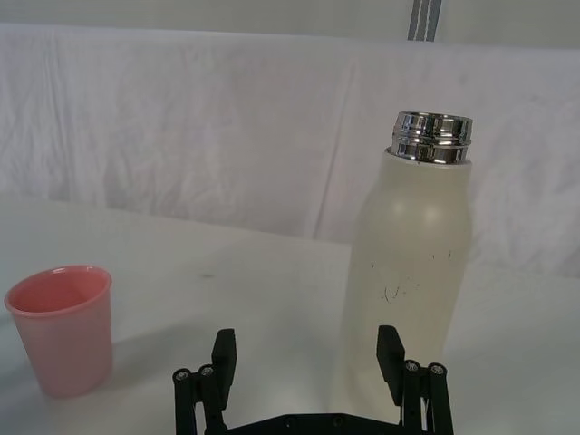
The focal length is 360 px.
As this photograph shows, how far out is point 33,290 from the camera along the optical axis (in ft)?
0.896

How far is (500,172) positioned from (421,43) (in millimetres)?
227

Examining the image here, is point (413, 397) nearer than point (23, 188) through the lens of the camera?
Yes

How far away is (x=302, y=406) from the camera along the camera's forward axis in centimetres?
28.0

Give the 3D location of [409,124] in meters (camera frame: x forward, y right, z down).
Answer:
(0.188, 0.061, -0.052)

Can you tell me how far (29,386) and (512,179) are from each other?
2.089ft

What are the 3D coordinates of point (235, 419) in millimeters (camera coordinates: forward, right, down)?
(266, -43, 147)

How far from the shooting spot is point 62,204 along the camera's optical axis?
677mm

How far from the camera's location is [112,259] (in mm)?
484

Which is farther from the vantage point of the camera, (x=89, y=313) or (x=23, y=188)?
(x=23, y=188)

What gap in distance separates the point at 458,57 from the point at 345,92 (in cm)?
16.4

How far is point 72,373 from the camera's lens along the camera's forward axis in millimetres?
266

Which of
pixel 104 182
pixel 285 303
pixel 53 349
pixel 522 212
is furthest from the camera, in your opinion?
pixel 104 182

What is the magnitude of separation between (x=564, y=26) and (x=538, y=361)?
0.630 metres

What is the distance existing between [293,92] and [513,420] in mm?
492

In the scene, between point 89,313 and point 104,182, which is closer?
point 89,313

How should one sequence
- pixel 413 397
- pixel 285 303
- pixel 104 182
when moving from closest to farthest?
pixel 413 397 → pixel 285 303 → pixel 104 182

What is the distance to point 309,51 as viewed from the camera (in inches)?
21.22

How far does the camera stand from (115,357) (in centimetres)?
31.6

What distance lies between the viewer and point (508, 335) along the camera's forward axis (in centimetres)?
38.0

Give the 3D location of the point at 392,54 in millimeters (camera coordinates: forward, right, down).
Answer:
(518, 146, -246)

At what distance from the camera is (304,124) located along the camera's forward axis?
576 mm

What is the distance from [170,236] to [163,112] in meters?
0.223
